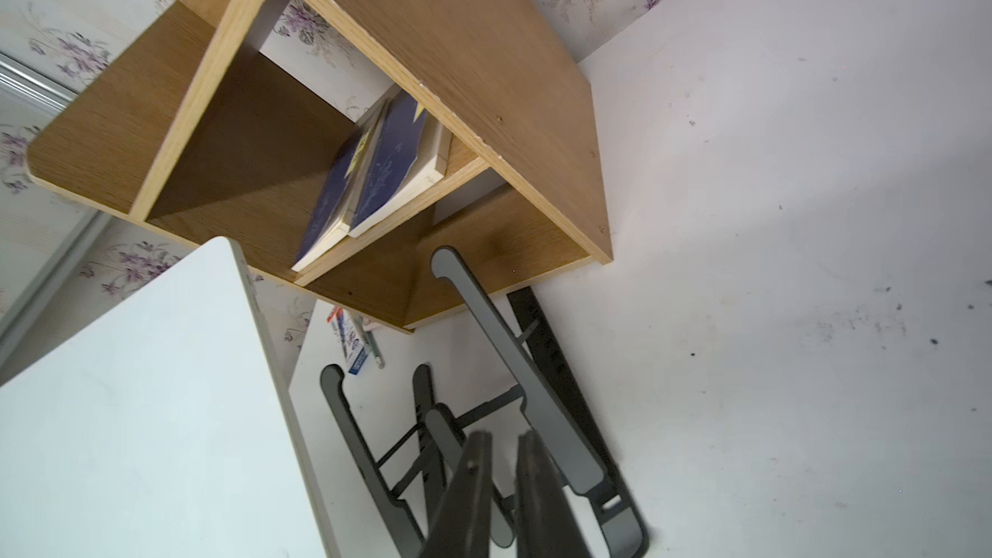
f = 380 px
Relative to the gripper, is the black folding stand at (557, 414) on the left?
no
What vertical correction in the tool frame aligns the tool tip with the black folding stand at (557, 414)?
down: 14.1 cm
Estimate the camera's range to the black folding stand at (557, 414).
about 27.3 cm
